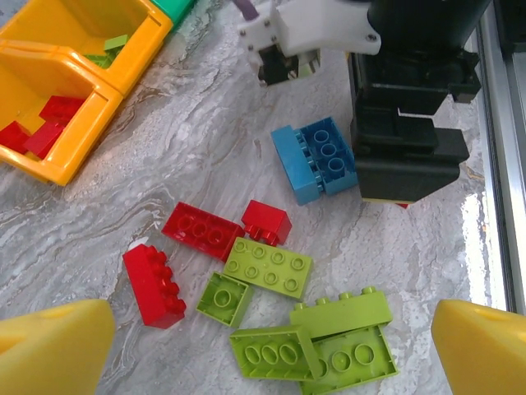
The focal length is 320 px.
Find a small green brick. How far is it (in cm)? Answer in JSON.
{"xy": [227, 296], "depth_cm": 24.9}
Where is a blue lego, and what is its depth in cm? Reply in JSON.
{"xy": [316, 156], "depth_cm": 27.8}
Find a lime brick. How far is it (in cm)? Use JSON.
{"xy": [278, 353], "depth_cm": 20.5}
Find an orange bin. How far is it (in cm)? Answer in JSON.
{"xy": [34, 77], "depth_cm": 38.8}
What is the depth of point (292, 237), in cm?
27.1
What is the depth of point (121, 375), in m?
0.252
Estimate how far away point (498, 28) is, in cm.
31.9
